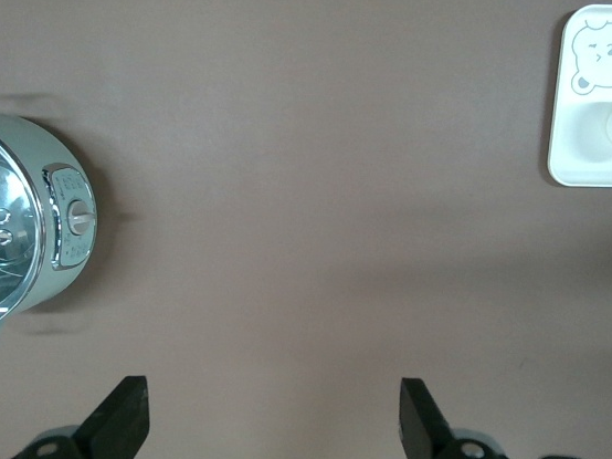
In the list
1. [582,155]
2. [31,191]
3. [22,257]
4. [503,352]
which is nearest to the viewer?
[31,191]

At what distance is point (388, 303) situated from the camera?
23.43 inches

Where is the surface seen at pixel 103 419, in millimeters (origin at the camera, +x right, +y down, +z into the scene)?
(-57, 53, 118)

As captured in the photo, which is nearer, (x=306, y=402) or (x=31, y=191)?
(x=31, y=191)

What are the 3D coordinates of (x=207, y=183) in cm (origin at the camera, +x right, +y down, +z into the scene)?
(-13.1, -6.1, 56.7)

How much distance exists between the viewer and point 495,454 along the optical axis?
0.102 meters

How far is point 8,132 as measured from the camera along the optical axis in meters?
0.449

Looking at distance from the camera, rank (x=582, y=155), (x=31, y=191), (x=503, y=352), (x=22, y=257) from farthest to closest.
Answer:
(x=503, y=352)
(x=582, y=155)
(x=22, y=257)
(x=31, y=191)

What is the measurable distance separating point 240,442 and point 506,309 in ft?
1.414

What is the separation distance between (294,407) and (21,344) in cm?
40.0

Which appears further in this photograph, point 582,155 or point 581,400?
point 581,400

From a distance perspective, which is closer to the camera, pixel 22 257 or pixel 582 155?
pixel 22 257

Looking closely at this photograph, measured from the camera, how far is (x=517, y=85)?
0.555 meters

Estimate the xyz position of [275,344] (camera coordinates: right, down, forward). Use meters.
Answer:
(-0.043, 0.162, 0.601)

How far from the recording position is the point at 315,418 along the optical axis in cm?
61.9

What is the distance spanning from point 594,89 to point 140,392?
2.098 ft

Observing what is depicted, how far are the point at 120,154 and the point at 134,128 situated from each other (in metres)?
0.038

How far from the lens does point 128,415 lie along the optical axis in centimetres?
13.2

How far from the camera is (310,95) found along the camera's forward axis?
553 mm

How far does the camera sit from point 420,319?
1.966 ft

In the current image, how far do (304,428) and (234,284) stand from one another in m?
0.239

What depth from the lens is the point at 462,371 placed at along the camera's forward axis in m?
0.612

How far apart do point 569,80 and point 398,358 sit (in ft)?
1.418
